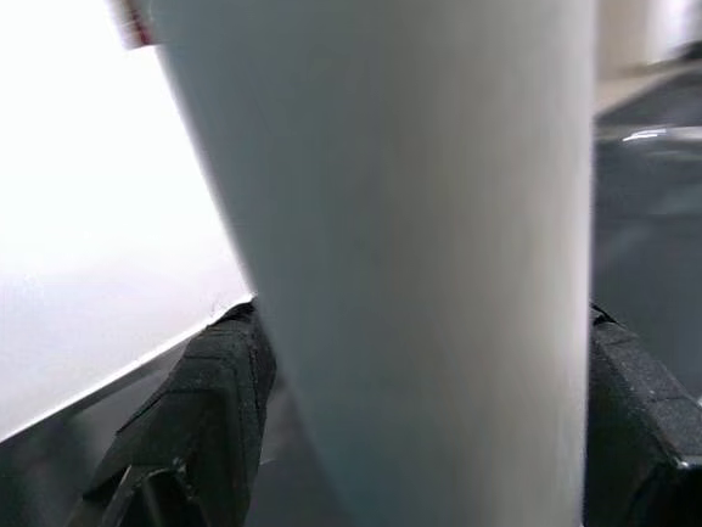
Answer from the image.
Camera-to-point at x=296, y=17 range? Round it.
0.06 m
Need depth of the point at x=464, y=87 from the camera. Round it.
0.06 m
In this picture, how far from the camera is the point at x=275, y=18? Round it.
0.06 m
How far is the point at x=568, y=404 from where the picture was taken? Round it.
0.07 m
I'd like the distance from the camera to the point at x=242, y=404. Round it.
0.07 m
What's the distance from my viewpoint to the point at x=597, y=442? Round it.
0.07 m
